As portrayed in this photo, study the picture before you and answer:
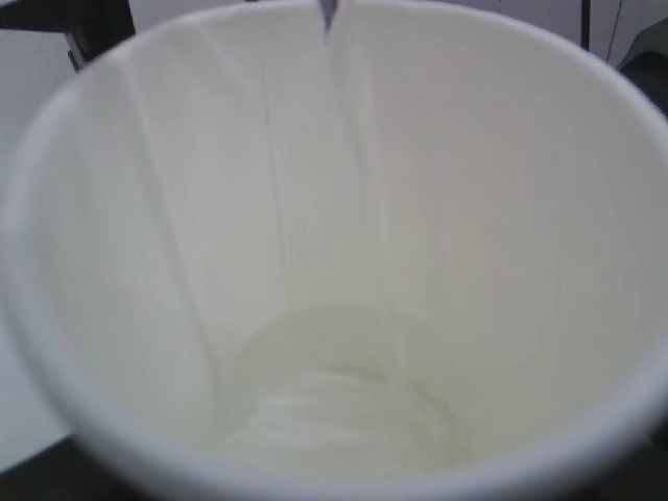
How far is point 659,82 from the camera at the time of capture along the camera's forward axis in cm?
35.4

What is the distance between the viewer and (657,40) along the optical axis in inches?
13.63
